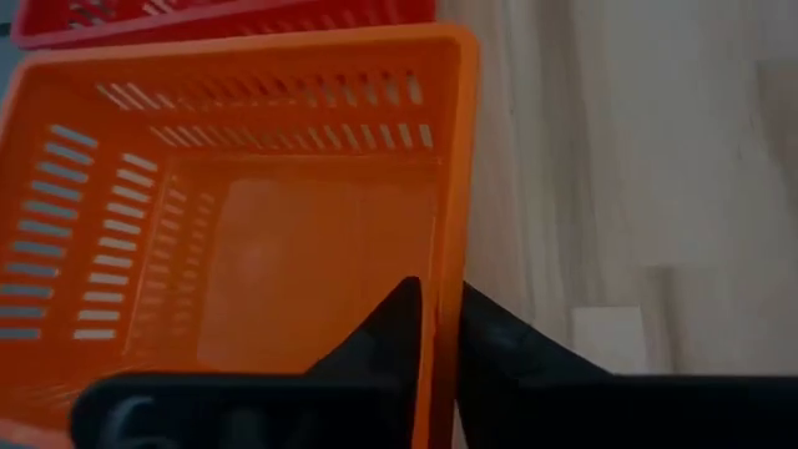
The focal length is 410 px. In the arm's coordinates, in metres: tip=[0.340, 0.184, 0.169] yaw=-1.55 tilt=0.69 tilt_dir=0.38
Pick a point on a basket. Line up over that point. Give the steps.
Basket: at (442, 287)
Going straight down, the gripper lands at: (491, 329)
Offset right in the picture ≈ 0.005 m (measured parallel to the ground, though from here the point appears left of the landing spot)
Offset up in the picture ≈ -0.001 m
Picture right, in the arm's axes = (cos(yaw), sin(yaw)) = (cos(-1.55), sin(-1.55)) = (0.021, -1.000)
Picture up, in the arm's axes = (-sin(yaw), cos(yaw)) = (1.000, 0.021)
Move = offset right * picture right + offset up * picture up = 0.005 * (0.021, -1.000) + (-0.001) * (1.000, 0.021) = (-0.001, -0.005) m
Goal = tip + move = (0.340, 0.184) + (-0.001, -0.005) = (0.339, 0.179) m
Distance to move = sqrt((-0.001)^2 + (-0.005)^2) = 0.005 m
Lined up already (within 0.02 m)? 0.005 < 0.02, so yes
